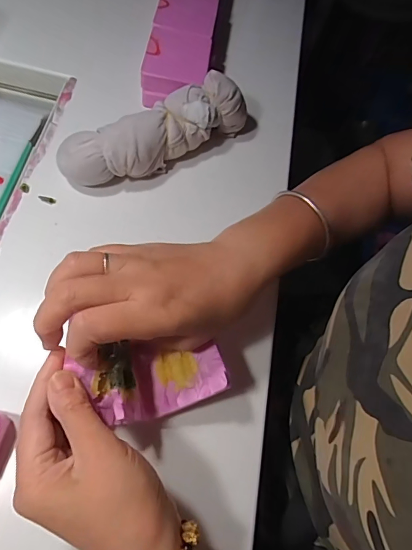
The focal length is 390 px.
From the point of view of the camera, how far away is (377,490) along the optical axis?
212 millimetres

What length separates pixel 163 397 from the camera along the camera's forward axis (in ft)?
0.960

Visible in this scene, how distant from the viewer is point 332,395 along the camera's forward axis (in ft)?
0.883

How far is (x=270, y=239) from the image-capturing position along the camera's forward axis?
0.282 metres

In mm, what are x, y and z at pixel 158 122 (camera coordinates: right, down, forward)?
(-44, -142, 367)

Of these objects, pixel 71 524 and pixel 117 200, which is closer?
pixel 71 524

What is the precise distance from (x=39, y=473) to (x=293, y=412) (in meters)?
0.221

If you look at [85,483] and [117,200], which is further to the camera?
[117,200]

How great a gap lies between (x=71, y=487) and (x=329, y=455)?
15.5 cm

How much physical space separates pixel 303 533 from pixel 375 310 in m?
0.219

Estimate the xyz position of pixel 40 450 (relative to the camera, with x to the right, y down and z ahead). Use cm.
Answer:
(-9.3, 9.9, 22.2)

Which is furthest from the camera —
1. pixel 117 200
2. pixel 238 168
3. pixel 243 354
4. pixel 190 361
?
pixel 238 168

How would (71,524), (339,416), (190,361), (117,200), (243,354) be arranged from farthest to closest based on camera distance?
(117,200) → (243,354) → (190,361) → (339,416) → (71,524)

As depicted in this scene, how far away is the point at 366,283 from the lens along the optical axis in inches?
10.77

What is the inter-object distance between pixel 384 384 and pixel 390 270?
7.6 centimetres

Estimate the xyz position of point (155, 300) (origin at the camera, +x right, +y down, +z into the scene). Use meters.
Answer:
(-0.031, 0.015, 0.237)

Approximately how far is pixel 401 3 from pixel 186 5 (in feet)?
2.474

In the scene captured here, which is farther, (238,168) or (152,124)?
(238,168)

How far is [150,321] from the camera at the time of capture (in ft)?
0.765

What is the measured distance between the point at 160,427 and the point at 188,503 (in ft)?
0.186

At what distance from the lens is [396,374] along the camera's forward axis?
0.748 feet

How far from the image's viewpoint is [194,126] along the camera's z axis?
384 mm

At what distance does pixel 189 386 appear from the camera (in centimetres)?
28.9
